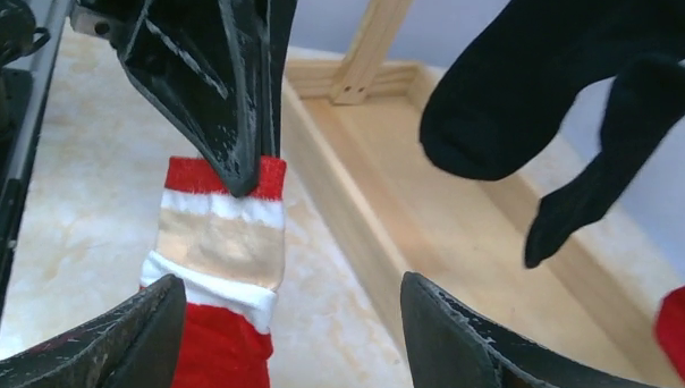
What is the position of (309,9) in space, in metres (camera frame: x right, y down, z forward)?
(-0.052, -0.274, 0.743)

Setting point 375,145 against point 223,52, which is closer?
point 223,52

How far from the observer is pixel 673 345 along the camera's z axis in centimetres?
29.9

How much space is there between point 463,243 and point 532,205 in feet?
0.304

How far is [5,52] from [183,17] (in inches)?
10.08

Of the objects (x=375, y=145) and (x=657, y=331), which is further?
(x=375, y=145)

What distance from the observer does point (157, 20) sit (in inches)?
7.38

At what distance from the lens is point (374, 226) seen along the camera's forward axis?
42.6 centimetres

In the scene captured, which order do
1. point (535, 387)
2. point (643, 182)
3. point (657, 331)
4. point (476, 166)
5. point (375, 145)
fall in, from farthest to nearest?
point (643, 182) > point (375, 145) > point (476, 166) > point (657, 331) > point (535, 387)

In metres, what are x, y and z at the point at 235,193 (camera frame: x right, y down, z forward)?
(-0.039, 0.000, 0.173)

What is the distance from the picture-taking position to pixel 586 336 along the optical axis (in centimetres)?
48.1

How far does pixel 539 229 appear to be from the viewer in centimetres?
32.1

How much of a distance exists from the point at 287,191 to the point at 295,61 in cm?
17.5

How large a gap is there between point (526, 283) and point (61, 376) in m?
0.498

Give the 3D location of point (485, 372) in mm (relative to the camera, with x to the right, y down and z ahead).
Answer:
(24, 31, 84)

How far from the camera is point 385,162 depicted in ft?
1.893

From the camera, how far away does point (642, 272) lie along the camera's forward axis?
0.597 metres

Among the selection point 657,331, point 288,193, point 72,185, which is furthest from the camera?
point 288,193

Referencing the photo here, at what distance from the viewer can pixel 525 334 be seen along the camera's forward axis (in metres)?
0.454

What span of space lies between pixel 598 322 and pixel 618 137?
1.112 feet

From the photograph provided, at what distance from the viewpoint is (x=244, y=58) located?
0.171 metres

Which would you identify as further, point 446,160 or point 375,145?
point 375,145

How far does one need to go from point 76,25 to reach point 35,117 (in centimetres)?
33.6
